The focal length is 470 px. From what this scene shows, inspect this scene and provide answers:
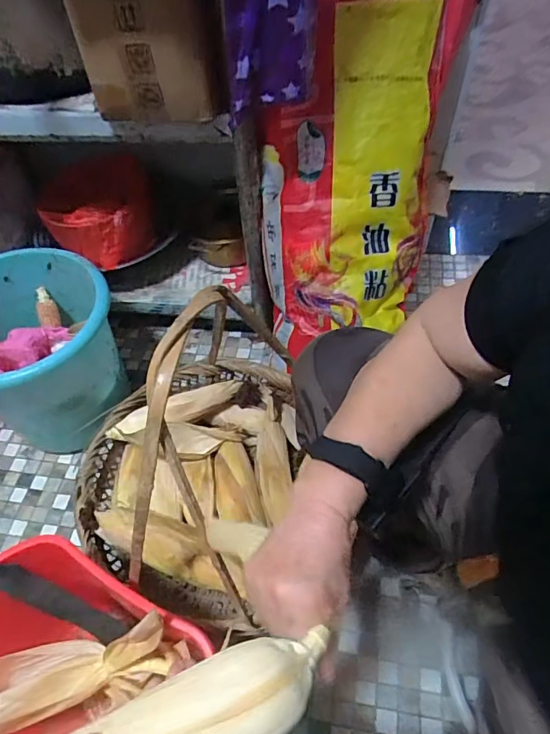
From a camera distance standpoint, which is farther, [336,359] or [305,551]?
[336,359]

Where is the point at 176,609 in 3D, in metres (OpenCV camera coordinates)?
(-0.147, 0.366, 0.681)

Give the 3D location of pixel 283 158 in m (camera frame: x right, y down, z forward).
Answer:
(0.012, -0.316, 0.748)

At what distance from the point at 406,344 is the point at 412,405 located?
0.175 feet

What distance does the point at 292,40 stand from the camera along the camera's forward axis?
22.64 inches

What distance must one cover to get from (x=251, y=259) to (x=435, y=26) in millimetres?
426

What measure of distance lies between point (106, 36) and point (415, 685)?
94.4 centimetres

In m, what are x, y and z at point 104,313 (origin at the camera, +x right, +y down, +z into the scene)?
(-0.278, -0.086, 0.771)

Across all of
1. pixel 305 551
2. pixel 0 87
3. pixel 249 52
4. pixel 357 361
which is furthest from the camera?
pixel 0 87

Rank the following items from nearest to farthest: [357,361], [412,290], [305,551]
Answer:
[305,551] → [357,361] → [412,290]

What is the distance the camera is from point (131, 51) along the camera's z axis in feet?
2.037

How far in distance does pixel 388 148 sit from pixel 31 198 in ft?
2.678

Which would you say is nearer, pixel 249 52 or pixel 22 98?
pixel 249 52

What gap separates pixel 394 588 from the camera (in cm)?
71.4

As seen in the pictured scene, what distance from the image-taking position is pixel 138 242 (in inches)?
38.10

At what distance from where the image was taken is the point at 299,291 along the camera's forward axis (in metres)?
0.787

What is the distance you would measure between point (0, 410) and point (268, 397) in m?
0.464

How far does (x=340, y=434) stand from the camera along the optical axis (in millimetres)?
408

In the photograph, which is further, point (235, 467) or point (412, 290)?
point (412, 290)

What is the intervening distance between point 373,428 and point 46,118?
0.690m

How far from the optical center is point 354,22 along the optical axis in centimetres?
64.7

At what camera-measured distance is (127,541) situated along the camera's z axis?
66.8 centimetres

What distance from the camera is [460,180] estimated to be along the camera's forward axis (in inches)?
49.93
